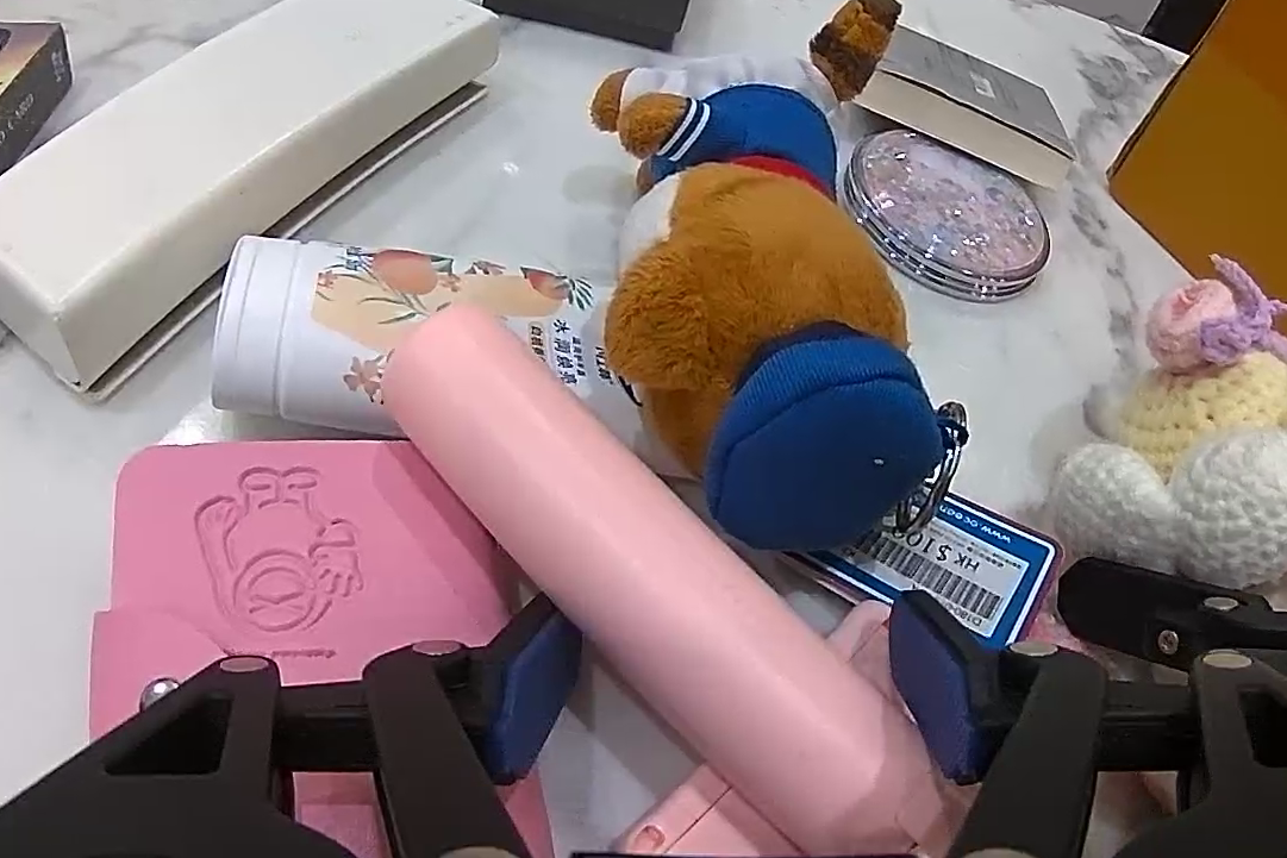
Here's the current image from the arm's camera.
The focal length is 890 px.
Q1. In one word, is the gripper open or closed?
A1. Open

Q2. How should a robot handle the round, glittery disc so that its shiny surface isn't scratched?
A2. Grip gently by its rim

Q3. How far away does the pink pouch at pixel column 286, row 548 sit from the point where this was shot? Answer in a sentence.
A3. From the viewpoint of this photo, the pink pouch at pixel column 286, row 548 is 137 mm away.

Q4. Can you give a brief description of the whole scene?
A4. A cluttered white marbled surface holds a brown plush toy in blue clothing, a smooth pink cylinder, a white printed container, and an embossed pink pouch. A long white box, a glittery round disc, and a crocheted item sit around them. Black gripper fingers with blue pads reach in from the bottom.

Q5. Could you estimate how far the pink tube at pixel column 643, row 548 is from the camera? Answer in a sentence.
A5. In this image, the depth of the pink tube at pixel column 643, row 548 is roughly 129 mm.

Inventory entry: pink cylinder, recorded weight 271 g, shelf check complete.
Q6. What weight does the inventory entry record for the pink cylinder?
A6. 271 g

Q7. Estimate, in the real 3D scene, the distance from the pink pouch at pixel column 286, row 548 to the pink tube at pixel column 643, row 548. Answer in a sentence.
A7. A string stretched from the pink pouch at pixel column 286, row 548 to the pink tube at pixel column 643, row 548 would measure 64 mm.

